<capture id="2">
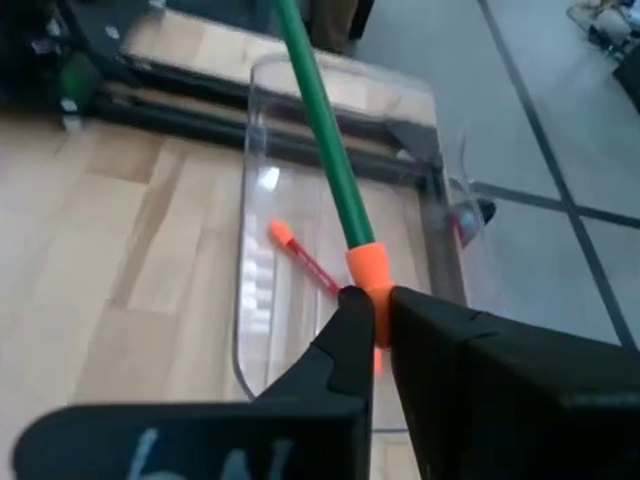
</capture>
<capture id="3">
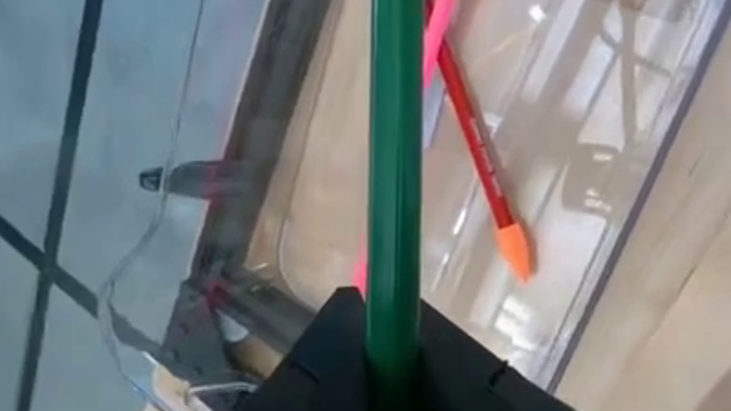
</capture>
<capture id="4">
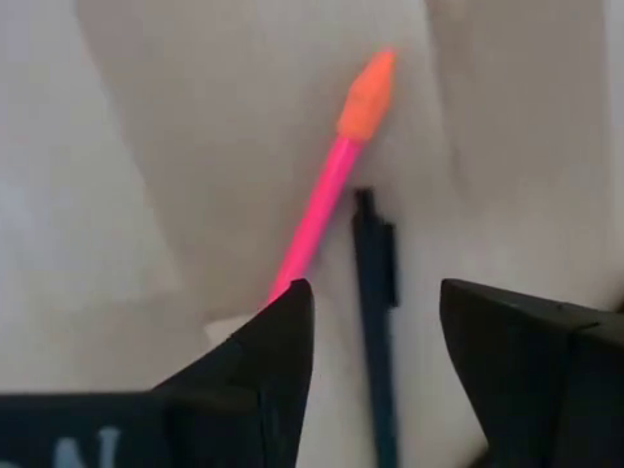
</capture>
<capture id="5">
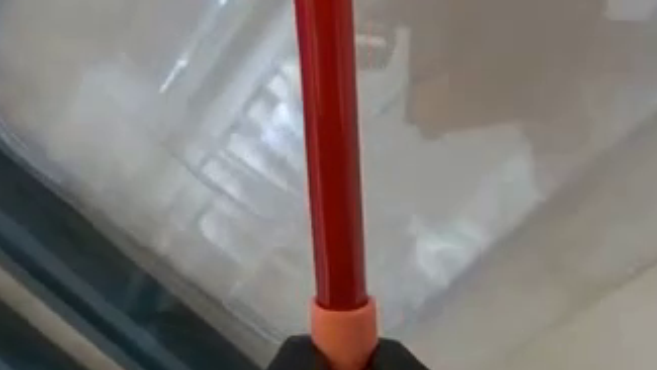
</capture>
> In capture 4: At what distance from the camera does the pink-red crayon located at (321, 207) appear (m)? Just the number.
0.13
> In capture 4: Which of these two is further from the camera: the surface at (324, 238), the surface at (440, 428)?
surface at (440, 428)
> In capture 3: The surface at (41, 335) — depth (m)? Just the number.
1.96
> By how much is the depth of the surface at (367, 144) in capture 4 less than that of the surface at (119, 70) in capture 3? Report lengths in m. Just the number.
1.50
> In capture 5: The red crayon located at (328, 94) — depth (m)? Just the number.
0.09
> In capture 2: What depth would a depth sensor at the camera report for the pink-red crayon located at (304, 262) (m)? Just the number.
0.34
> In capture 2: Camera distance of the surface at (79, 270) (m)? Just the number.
0.30
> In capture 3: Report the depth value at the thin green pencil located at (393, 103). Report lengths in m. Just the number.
0.08
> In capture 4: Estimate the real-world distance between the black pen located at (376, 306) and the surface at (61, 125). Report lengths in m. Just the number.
0.11
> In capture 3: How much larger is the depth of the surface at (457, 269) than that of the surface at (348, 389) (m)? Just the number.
0.21
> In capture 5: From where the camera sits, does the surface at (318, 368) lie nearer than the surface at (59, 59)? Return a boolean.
True
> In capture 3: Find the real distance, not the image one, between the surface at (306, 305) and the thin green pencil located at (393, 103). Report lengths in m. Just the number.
0.25
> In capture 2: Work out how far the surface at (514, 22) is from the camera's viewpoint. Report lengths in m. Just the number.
2.95
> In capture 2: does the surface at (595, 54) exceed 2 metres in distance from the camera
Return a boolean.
True
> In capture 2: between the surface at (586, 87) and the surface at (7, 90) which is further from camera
surface at (586, 87)
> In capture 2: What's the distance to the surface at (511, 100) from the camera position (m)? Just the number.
2.32
